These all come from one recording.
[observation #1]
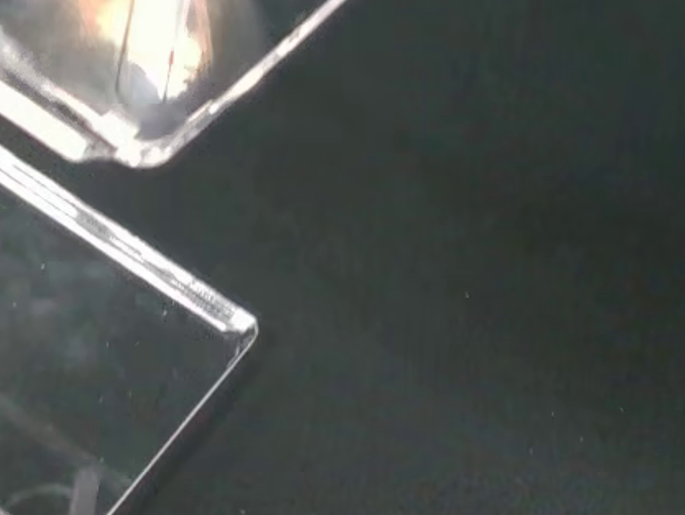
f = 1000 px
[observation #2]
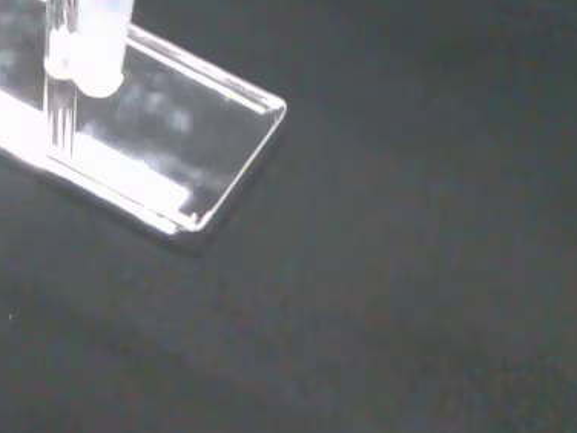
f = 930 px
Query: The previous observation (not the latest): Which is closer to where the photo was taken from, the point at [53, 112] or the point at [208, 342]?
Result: the point at [53, 112]
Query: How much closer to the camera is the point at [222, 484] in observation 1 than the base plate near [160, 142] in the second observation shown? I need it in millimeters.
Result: 131 millimetres
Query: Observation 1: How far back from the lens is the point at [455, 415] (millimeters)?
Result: 334 millimetres
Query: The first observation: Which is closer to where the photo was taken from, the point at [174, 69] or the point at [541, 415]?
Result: the point at [174, 69]
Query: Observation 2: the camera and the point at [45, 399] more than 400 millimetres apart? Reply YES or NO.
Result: NO
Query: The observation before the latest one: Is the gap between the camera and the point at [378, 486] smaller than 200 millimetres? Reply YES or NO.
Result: NO
